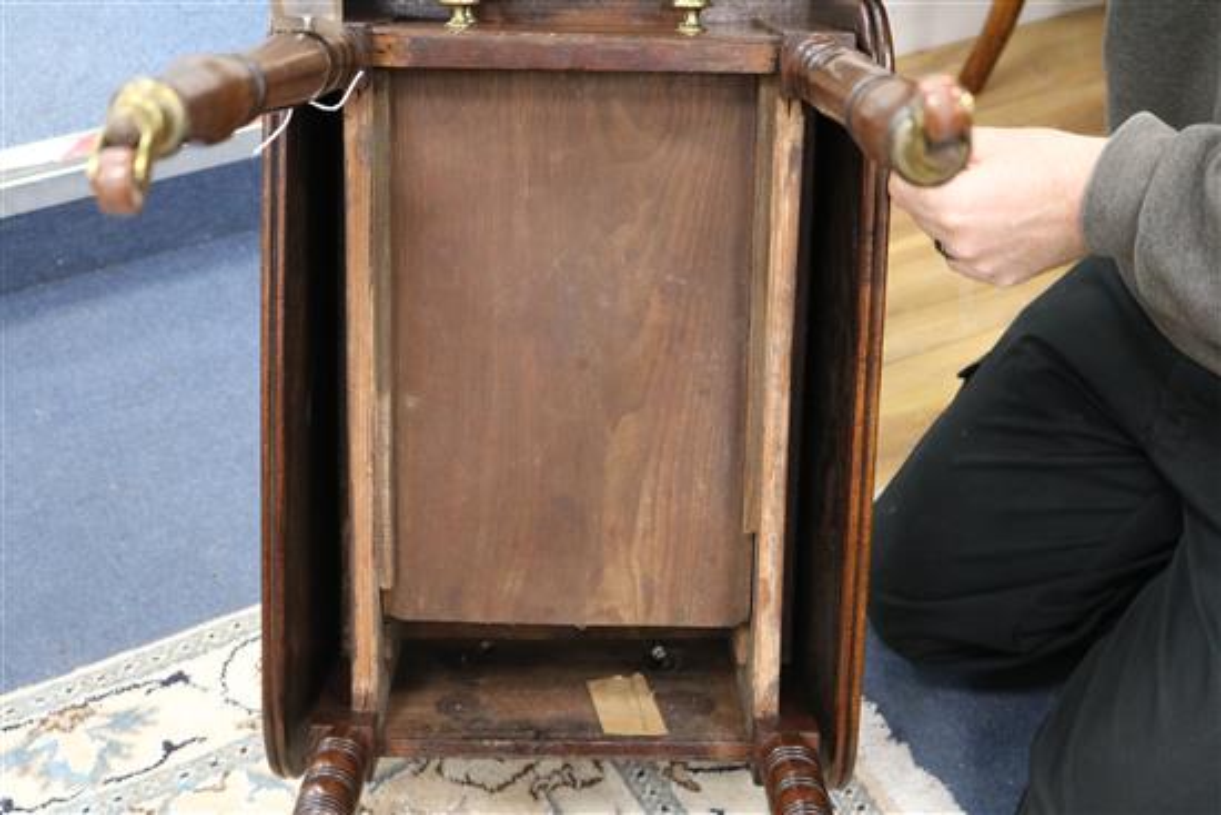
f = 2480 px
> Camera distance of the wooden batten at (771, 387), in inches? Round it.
Maybe 68 inches.
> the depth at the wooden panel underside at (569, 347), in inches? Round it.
The depth is 70 inches.
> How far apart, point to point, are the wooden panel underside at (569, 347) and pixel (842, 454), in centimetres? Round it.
They're about 21 centimetres apart.
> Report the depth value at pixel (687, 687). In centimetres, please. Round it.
It's 191 centimetres away.
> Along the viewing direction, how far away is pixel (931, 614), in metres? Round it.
Maybe 2.23 metres.
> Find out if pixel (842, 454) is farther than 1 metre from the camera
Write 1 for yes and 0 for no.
1
